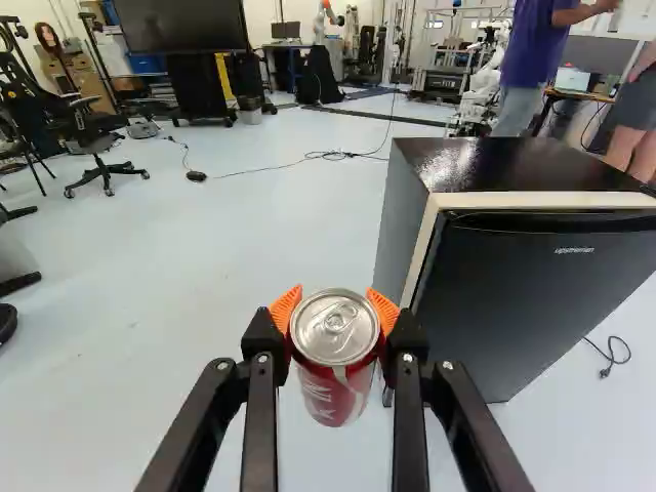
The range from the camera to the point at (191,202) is 7ft.
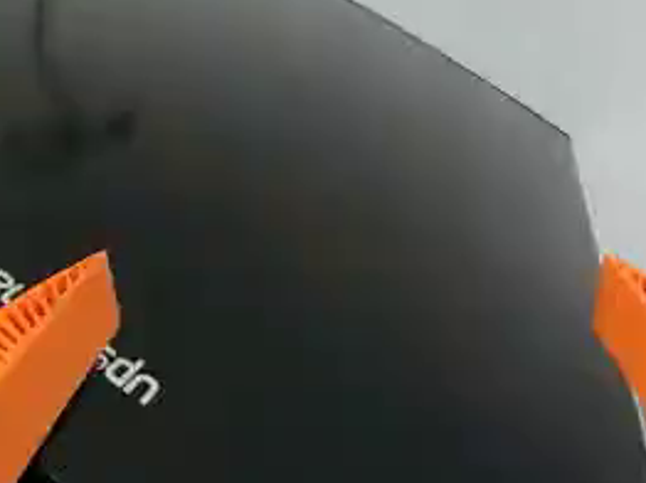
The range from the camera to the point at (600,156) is 3ft.
